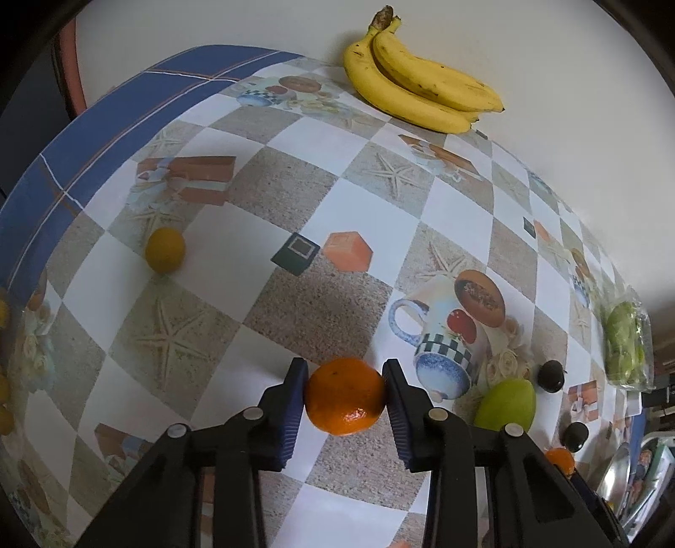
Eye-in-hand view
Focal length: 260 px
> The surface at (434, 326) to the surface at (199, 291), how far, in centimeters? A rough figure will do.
14 centimeters
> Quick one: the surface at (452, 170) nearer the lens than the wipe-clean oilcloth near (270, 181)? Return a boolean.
false
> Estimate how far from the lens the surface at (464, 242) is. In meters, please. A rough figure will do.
I'd estimate 0.18 meters.
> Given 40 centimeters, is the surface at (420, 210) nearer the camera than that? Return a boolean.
true
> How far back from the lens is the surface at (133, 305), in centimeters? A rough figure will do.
Its depth is about 12 centimeters.
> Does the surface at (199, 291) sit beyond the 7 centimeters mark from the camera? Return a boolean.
true
